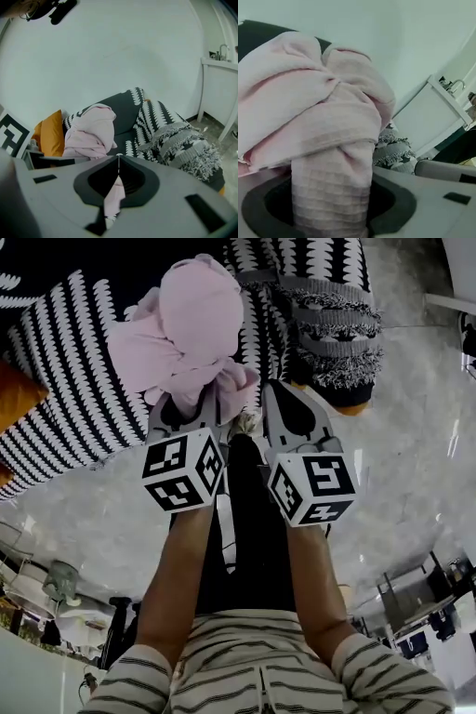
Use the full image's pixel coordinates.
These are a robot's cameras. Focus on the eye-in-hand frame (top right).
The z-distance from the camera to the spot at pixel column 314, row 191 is 7.0 centimetres.
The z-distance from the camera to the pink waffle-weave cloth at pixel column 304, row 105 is 7.6 centimetres.
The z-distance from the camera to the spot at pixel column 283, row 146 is 7.2 centimetres.
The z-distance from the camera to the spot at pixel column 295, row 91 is 7.4 centimetres.
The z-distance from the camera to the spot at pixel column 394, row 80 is 77.7 centimetres.
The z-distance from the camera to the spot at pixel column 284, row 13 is 24.0 centimetres.
